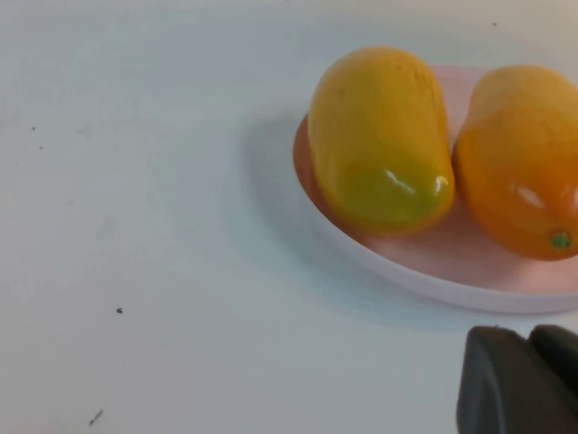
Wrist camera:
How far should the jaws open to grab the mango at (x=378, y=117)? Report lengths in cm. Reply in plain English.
A gripper closing on the mango at (x=378, y=117) needs an opening of about 6.2 centimeters.
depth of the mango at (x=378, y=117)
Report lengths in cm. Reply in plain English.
The mango at (x=378, y=117) appears at a camera distance of 28.6 centimeters.
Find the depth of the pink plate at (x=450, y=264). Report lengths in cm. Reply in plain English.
Along the camera's viewing axis, the pink plate at (x=450, y=264) is 29.4 centimeters out.
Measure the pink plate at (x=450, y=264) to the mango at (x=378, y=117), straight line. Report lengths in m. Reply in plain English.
The pink plate at (x=450, y=264) and the mango at (x=378, y=117) sit about 0.072 meters from each other.
